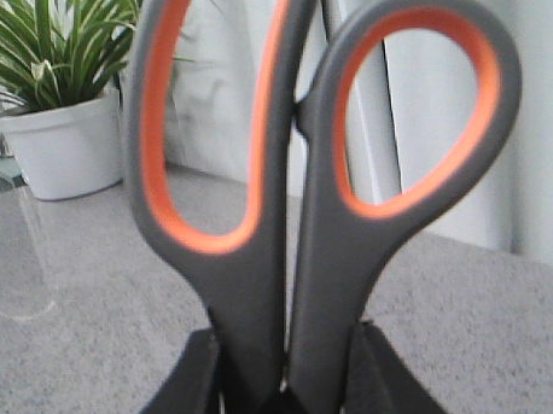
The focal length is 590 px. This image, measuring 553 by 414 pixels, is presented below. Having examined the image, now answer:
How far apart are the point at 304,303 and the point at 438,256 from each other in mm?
422

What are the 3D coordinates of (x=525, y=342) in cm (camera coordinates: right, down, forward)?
(15.9, 8.6, 37.6)

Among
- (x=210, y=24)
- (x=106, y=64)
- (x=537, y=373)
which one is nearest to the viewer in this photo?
(x=537, y=373)

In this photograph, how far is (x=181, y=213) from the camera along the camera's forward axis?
0.73 meters

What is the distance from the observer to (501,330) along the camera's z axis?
1.286 feet

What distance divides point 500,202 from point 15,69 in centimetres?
64.1

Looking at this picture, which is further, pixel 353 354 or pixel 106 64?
pixel 106 64

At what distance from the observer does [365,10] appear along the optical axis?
0.11 m

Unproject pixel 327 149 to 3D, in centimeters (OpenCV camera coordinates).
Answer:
(0.9, -1.0, 10.5)

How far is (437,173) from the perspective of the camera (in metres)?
0.11

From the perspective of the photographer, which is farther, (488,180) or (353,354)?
(488,180)

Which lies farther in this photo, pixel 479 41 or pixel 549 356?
pixel 549 356

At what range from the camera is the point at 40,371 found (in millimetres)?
441

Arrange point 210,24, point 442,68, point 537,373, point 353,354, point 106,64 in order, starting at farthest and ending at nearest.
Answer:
point 106,64 > point 210,24 > point 442,68 > point 537,373 > point 353,354

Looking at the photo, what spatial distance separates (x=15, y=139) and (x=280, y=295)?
833 mm

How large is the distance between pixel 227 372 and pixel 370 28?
2.60 inches

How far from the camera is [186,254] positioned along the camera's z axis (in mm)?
106

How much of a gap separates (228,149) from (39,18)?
0.29 metres

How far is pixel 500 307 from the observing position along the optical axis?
0.42 m

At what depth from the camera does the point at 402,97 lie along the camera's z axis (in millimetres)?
525

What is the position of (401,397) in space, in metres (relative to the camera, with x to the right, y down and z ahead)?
(0.018, 0.028, 0.086)

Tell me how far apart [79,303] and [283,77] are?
1.574ft

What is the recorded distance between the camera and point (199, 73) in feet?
2.61
